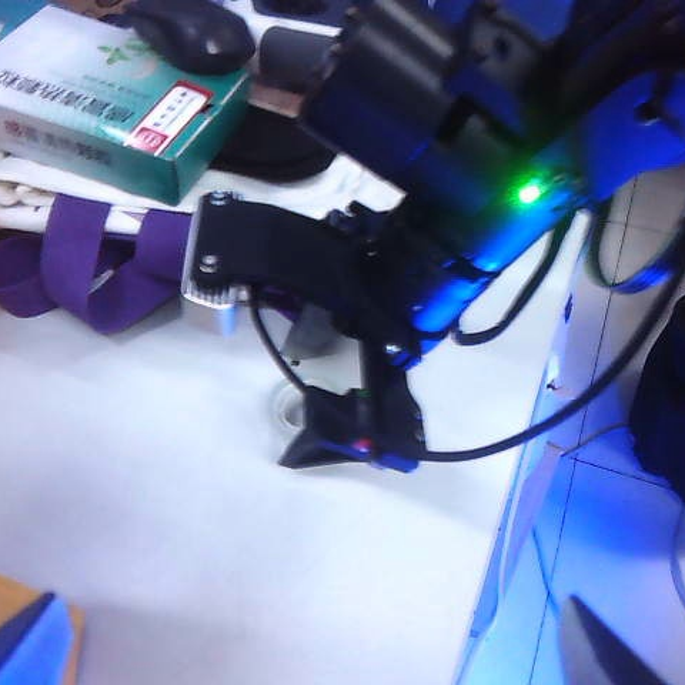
gripper-frame in-plane gripper move to the teal box at pixel (72,93) (cm)	left: 17, up: 2
